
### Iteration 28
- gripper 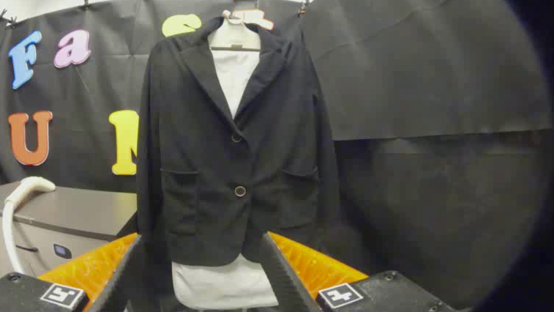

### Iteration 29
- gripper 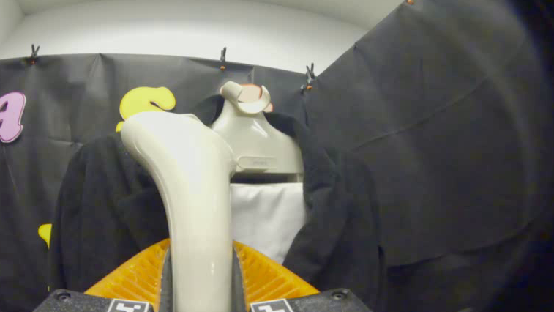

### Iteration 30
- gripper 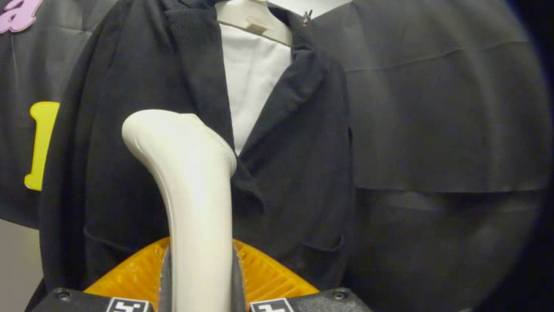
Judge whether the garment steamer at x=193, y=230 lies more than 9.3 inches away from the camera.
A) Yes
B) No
B
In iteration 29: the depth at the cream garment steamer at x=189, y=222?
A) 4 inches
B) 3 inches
A
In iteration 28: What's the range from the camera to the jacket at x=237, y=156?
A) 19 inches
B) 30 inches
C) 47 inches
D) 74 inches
A
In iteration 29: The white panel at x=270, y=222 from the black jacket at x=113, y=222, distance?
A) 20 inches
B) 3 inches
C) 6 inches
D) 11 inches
C
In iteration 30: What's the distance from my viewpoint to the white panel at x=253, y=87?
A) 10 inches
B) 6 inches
A
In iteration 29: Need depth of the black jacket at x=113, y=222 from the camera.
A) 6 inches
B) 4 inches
A
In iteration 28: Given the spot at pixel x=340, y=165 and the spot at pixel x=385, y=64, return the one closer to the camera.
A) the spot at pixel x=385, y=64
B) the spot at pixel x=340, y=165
A
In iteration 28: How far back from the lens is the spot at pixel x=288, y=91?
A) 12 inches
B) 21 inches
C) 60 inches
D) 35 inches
B
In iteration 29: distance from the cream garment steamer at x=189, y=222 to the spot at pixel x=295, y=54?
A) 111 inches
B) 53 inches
B
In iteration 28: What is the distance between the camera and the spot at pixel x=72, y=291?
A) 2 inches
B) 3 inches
A
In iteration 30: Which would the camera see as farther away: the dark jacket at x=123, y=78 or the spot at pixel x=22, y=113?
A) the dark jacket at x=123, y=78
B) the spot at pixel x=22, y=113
B
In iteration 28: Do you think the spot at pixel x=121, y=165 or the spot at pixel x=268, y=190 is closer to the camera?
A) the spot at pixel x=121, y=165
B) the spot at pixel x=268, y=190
B
